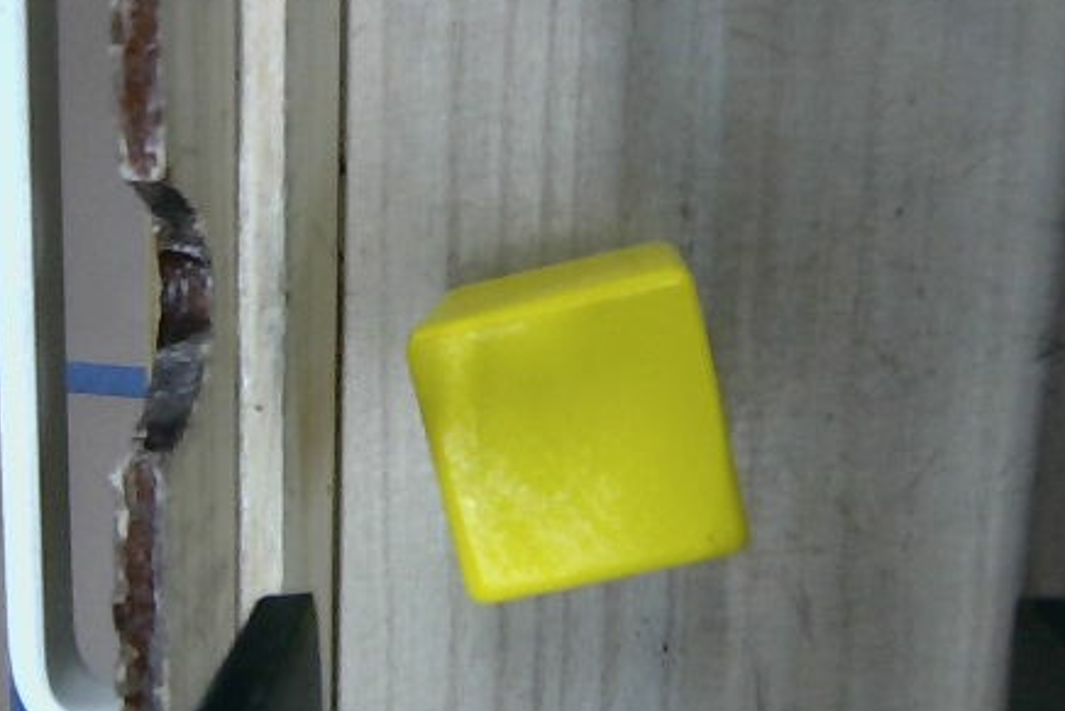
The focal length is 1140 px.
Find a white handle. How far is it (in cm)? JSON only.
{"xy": [32, 309], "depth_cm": 20.5}
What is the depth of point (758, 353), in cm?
23.5
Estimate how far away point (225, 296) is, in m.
0.19
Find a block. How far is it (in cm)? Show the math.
Location: (580, 423)
Endpoints: (433, 459), (718, 392)
Apparent size = sqrt((718 - 433)^2 + (459 - 392)^2) = 293 px
Physical size ≈ 4.8 cm
Distance = focal length * physical size / apparent size = 1140 * 4.8 / 293 = 18.7 cm
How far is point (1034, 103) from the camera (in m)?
0.22
